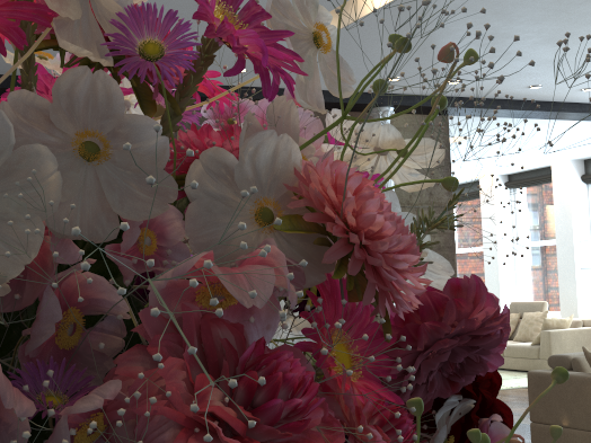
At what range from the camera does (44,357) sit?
14.7 inches

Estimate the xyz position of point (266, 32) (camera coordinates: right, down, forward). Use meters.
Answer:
(-0.01, -0.08, 0.43)

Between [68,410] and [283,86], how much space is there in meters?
8.31

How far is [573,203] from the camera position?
14.7 metres

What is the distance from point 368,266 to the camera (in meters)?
0.39

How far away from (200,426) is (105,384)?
0.11 ft

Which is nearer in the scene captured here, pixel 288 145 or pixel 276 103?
pixel 288 145

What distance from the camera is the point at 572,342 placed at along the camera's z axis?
43.0 feet

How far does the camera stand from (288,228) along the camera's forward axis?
39 centimetres

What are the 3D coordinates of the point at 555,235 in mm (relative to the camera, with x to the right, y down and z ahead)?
(4051, 211, 15623)

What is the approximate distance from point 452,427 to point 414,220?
13 centimetres

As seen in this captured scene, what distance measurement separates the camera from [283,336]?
2.35 ft

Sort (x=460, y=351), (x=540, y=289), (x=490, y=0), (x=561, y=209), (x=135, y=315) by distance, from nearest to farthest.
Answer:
(x=135, y=315) < (x=460, y=351) < (x=490, y=0) < (x=561, y=209) < (x=540, y=289)

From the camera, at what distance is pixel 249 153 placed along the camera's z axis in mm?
402

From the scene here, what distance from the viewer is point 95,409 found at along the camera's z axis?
0.32 meters

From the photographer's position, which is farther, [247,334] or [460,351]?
[460,351]

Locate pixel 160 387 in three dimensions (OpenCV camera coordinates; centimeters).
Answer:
(-4, 5, 31)

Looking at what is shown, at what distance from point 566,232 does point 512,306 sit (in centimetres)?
135

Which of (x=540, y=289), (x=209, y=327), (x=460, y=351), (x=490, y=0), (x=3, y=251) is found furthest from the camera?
(x=540, y=289)

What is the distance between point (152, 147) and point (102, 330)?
8 centimetres

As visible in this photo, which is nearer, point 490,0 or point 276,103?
point 276,103

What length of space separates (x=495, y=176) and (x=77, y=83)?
16.4 meters

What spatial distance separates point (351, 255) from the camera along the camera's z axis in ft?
1.33
